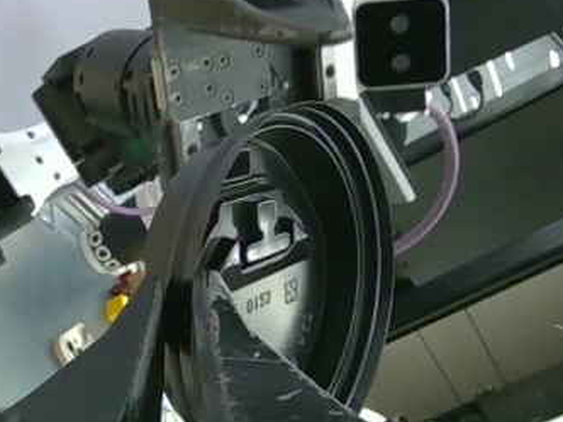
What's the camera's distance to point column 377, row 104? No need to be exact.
It's about 36 cm away.
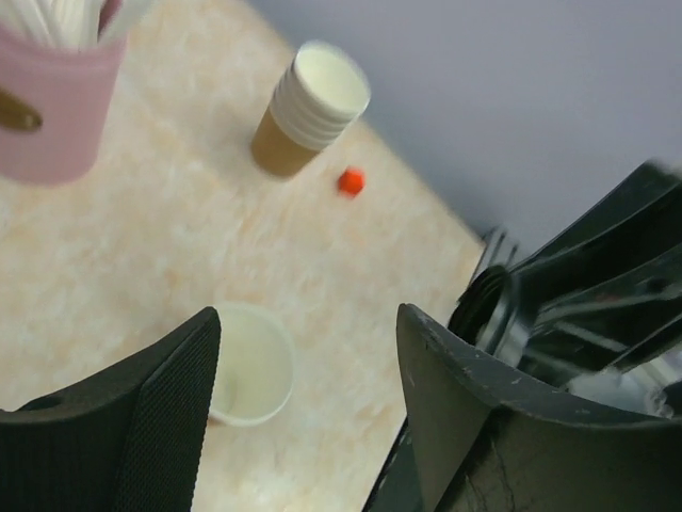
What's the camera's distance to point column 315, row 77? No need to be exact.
It's about 45 cm away.
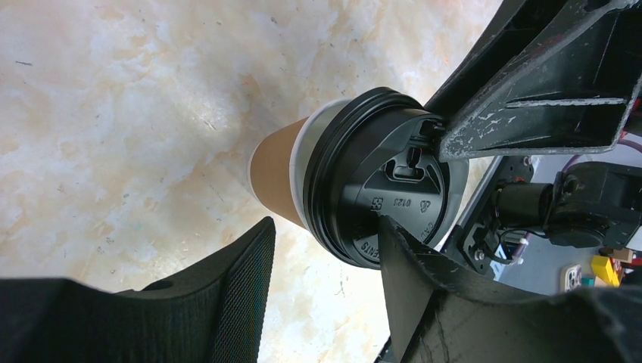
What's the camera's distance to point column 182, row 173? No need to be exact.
It's about 22 cm away.
